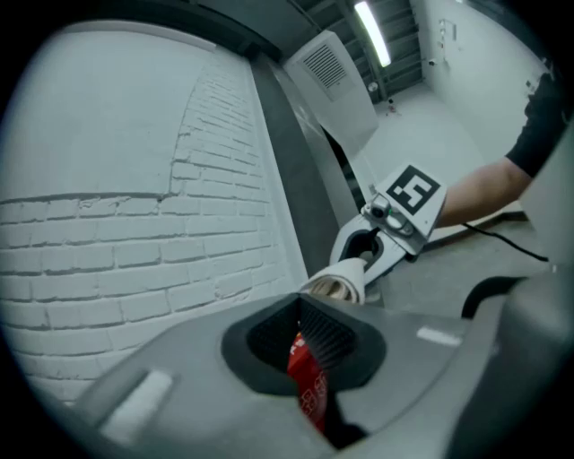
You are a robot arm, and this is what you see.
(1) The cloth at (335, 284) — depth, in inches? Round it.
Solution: It's 5 in away.
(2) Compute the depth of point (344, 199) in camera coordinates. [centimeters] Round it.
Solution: Maybe 62 cm.
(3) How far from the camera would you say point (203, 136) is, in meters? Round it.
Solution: Roughly 0.43 m from the viewpoint.
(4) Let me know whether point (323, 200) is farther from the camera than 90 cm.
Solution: No.
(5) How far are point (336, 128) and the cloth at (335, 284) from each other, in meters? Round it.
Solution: It comes to 2.94 m.
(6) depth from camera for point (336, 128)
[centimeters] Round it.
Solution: The camera is 217 cm from point (336, 128).
